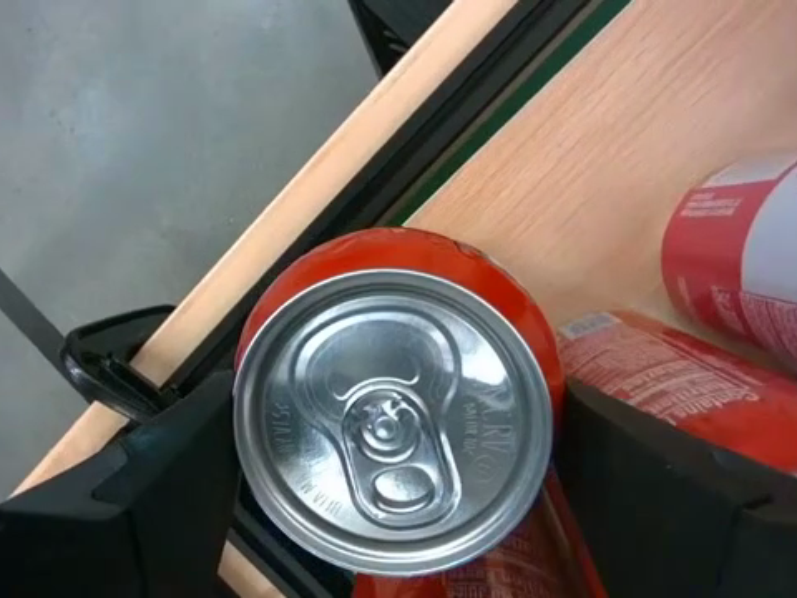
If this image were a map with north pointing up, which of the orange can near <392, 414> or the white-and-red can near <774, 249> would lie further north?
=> the white-and-red can
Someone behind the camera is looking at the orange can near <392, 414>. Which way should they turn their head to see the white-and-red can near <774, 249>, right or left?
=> right
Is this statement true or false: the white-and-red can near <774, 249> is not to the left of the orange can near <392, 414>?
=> true
